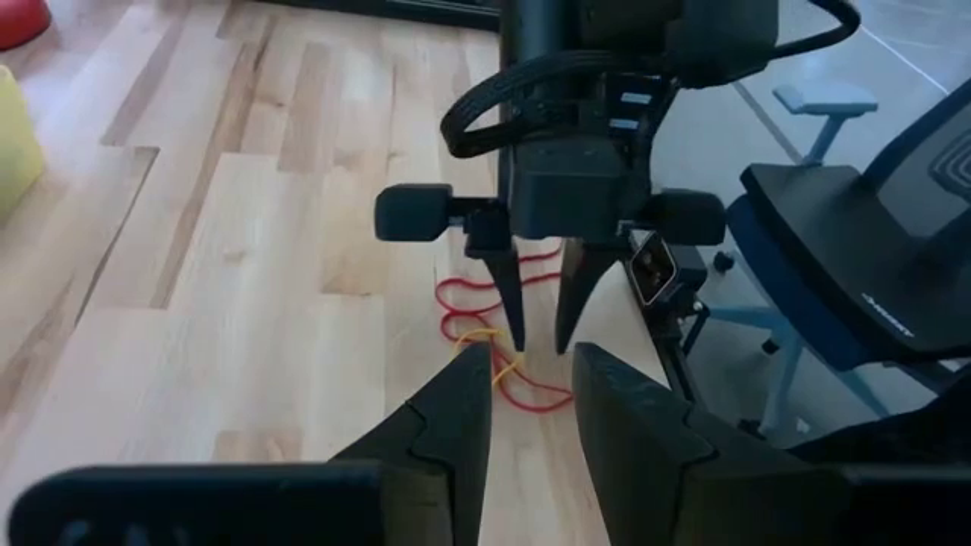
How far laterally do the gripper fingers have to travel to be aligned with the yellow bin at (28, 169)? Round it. That's 33 cm left.
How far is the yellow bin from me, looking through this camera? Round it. It's 33 cm away.
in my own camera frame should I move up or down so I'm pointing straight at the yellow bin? I'd say up.
